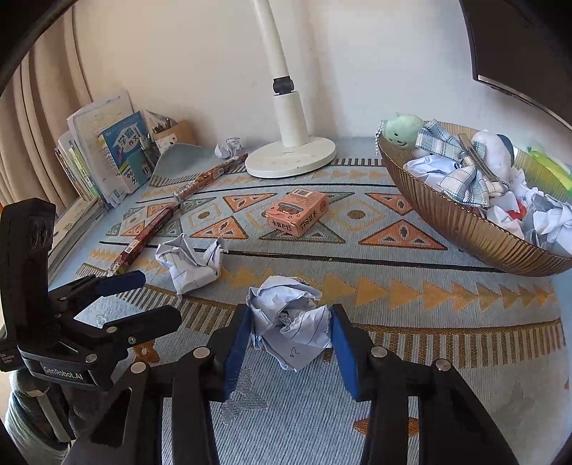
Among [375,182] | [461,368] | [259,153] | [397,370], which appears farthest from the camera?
[259,153]

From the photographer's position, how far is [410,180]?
12.8 cm

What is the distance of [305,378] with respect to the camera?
122 millimetres

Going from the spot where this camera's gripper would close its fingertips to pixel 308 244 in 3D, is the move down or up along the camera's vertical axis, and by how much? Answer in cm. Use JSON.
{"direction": "up", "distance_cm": 4.5}

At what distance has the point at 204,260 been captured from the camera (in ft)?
0.658

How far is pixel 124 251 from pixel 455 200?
35.4 cm

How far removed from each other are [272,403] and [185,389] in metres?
0.081

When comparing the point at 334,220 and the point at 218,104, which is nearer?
the point at 334,220

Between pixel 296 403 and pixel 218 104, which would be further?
pixel 218 104

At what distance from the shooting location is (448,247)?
0.166m

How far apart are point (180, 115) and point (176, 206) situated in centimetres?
31.8

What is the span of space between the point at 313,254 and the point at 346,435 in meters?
0.148

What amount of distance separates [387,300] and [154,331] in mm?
160

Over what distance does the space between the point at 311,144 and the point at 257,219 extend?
0.199 metres

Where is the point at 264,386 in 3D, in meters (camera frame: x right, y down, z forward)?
(-0.015, 0.085, 0.123)

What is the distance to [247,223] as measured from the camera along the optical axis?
0.250 m

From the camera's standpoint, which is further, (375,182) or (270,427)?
(375,182)

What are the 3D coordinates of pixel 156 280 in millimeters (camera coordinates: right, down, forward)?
(-148, 31, 214)

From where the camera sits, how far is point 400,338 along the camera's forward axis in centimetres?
12.5

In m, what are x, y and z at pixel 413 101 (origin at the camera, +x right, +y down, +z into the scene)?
(0.231, -0.280, 0.285)

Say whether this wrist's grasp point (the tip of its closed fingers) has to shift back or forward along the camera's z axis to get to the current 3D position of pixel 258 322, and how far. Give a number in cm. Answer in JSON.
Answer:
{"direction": "back", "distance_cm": 1.8}

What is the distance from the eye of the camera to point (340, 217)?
0.735 feet

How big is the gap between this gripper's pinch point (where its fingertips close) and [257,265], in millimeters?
81

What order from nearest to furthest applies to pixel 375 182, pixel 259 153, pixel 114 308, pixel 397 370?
1. pixel 397 370
2. pixel 114 308
3. pixel 375 182
4. pixel 259 153

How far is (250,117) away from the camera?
409mm

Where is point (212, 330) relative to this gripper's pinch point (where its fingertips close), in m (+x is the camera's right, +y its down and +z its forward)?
(-0.061, 0.024, 0.030)

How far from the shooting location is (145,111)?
43.4 centimetres
